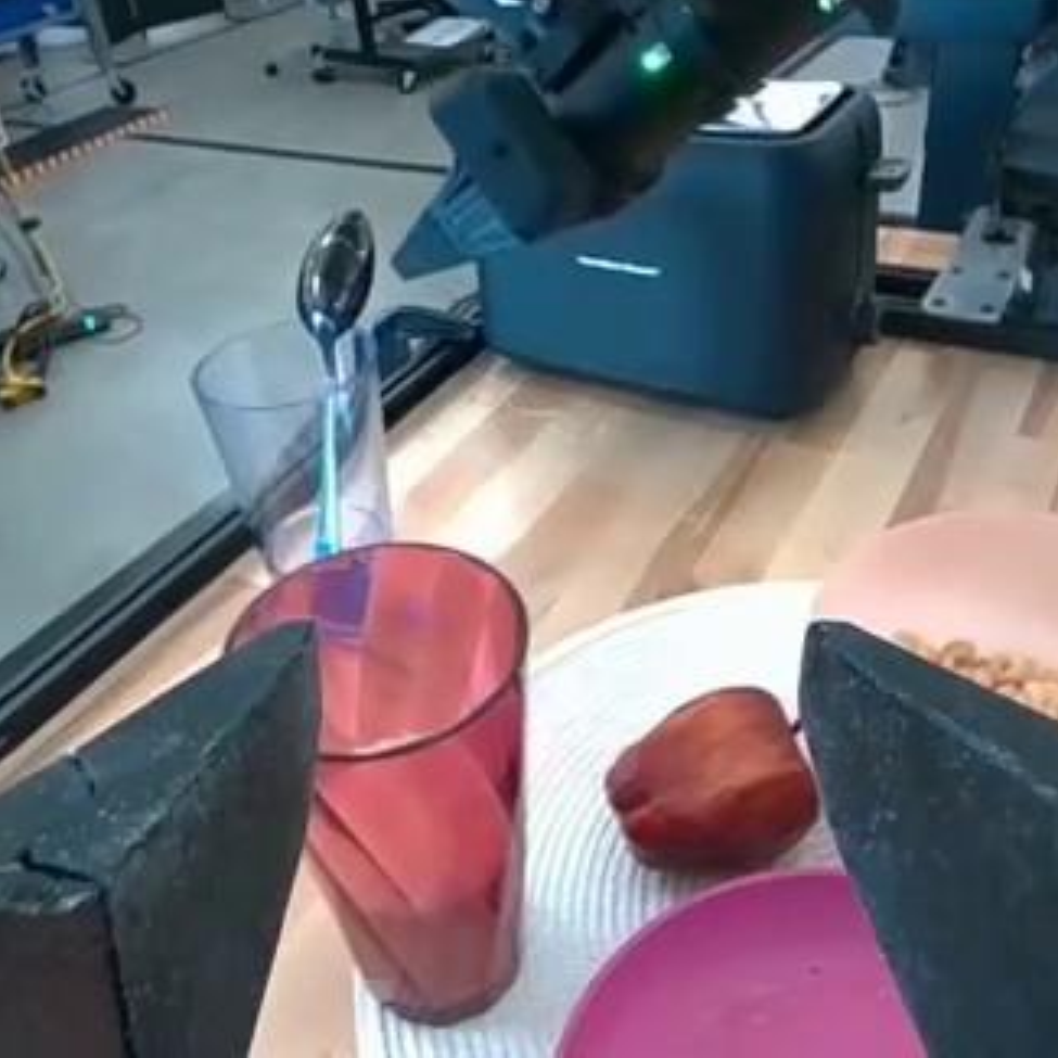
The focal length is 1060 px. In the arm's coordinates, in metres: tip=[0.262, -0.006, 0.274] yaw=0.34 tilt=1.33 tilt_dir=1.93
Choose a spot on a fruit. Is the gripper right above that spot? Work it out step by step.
Fruit: pixel (708, 786)
Going straight down, the gripper lands: below the picture
Gap right in the picture ≈ 0.058 m
Gap up in the picture ≈ 0.171 m
Picture right, in the arm's axes = (cos(yaw), sin(yaw)) = (cos(0.34), sin(0.34)) = (0.943, 0.333)
Picture up, in the arm's axes = (-sin(yaw), cos(yaw)) = (-0.333, 0.943)
Move = gap right × picture right + gap up × picture up = 0.058 × (0.943, 0.333) + 0.171 × (-0.333, 0.943) = (-0.002, 0.181) m
New position = tip + move = (0.262, -0.006) + (-0.002, 0.181) = (0.260, 0.175) m
Distance to move = √((-0.002)² + 0.181²) = 0.181 m
Lined up (within 0.02 m)? 0.181 ≥ 0.02, so no
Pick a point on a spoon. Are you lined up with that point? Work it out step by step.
Spoon: pixel (333, 291)
Going straight down, the gripper lands: below the picture
Gap right in the picture ≈ -0.085 m
Gap up in the picture ≈ 0.394 m
Picture right, in the arm's axes = (cos(yaw), sin(yaw)) = (cos(0.34), sin(0.34)) = (0.943, 0.333)
Picture up, in the arm's axes = (-sin(yaw), cos(yaw)) = (-0.333, 0.943)
Move = gap right × picture right + gap up × picture up = -0.085 × (0.943, 0.333) + 0.394 × (-0.333, 0.943) = (-0.211, 0.343) m
New position = tip + move = (0.262, -0.006) + (-0.211, 0.343) = (0.051, 0.337) m
Distance to move = √((-0.211)² + 0.343²) = 0.403 m
Lined up (within 0.02 m)? 0.403 ≥ 0.02, so no
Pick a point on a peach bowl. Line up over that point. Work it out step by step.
Peach bowl: pixel (1033, 584)
Going straight down, the gripper lands: below the picture
Gap right in the picture ≈ 0.220 m
Gap up in the picture ≈ 0.277 m
Picture right, in the arm's axes = (cos(yaw), sin(yaw)) = (cos(0.34), sin(0.34)) = (0.943, 0.333)
Picture up, in the arm's axes = (-sin(yaw), cos(yaw)) = (-0.333, 0.943)
Move = gap right × picture right + gap up × picture up = 0.220 × (0.943, 0.333) + 0.277 × (-0.333, 0.943) = (0.115, 0.334) m
New position = tip + move = (0.262, -0.006) + (0.115, 0.334) = (0.377, 0.328) m
Distance to move = √(0.115² + 0.334²) = 0.353 m
Lined up to begin with (within 0.02 m)? 0.353 ≥ 0.02, so no
